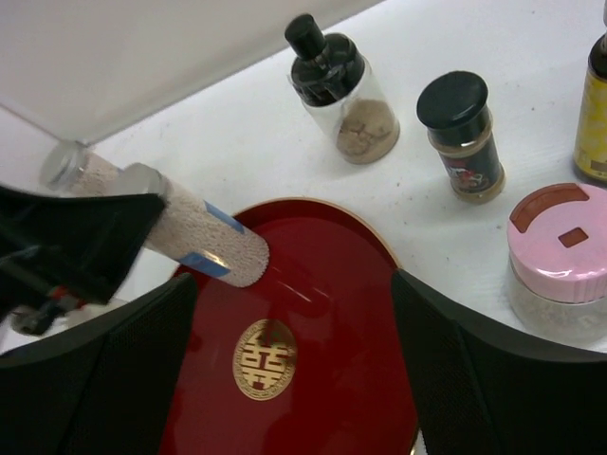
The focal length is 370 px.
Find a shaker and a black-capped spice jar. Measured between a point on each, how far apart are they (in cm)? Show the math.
Shaker: at (195, 235), depth ~ 30.4 cm
Black-capped spice jar: at (463, 137), depth ~ 22.8 cm
Gap in the image plane ~ 19.6 cm
Depth gap = 30.4 - 22.8 = 7.6 cm
Straight-line distance = sqrt(gap in the image plane**2 + depth gap**2) = sqrt(19.6**2 + 7.6**2) = 21.0 cm
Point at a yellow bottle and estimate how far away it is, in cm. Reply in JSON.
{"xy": [592, 115], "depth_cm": 20.6}
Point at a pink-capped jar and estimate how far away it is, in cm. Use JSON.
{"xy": [561, 256], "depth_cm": 15.6}
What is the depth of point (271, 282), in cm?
36.7
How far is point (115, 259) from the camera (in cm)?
22.9
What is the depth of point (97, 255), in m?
0.220
